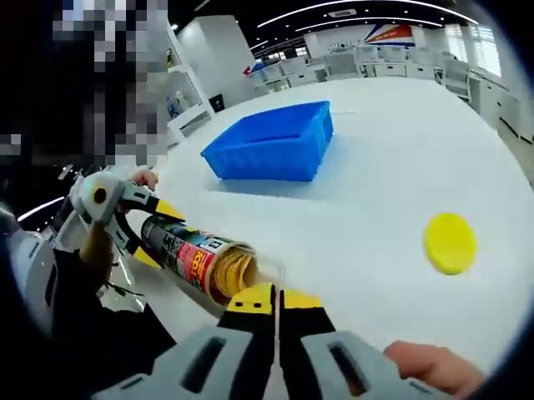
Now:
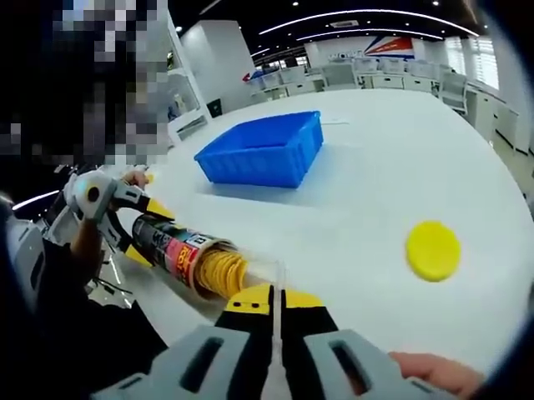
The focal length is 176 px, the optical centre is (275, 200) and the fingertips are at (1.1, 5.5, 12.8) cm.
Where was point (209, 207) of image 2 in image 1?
[220, 206]
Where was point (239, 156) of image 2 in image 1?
[248, 150]
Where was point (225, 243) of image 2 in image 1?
[242, 247]
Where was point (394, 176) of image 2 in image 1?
[407, 167]
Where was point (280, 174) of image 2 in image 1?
[293, 167]
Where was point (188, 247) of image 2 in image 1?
[202, 251]
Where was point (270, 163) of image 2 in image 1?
[283, 156]
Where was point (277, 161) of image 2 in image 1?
[290, 154]
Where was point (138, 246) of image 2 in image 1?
[146, 248]
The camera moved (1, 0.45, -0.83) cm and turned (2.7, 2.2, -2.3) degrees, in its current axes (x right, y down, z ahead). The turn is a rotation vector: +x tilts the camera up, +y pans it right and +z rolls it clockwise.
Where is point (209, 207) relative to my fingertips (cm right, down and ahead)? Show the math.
In image 1: (220, 206)
Lens distortion: small
Corrected for the turn = (220, 206) rotated by (-2.7, -2.2, 2.3) degrees = (212, 212)
Disparity in y = 212 - 207 = 5 px, too small to triangulate
Depth ≈ 31.0 cm
Right of the camera ≈ -12.2 cm
Down from the camera ≈ 1.3 cm
From the fingertips = (right, down, depth) - fingertips = (-12.2, 1.3, 31.0) - (1.1, 5.5, 12.8) = (-13.3, -4.2, 18.2) cm
Would the fingertips close on that exact spot? no
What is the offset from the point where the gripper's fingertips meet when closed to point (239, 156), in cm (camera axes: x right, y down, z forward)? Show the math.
In image 1: (248, 150)
Lens distortion: small
Corrected for the turn = (248, 150) rotated by (-2.7, -2.2, 2.3) degrees = (243, 157)
Disparity in x = 243 - 239 = 4 px, too small to triangulate
Depth ≈ 26.9 cm
Right of the camera ≈ -5.8 cm
Down from the camera ≈ -7.1 cm
From the fingertips = (right, down, depth) - fingertips = (-5.8, -7.1, 26.9) - (1.1, 5.5, 12.8) = (-6.9, -12.6, 14.1) cm
Would the fingertips close on that exact spot? no
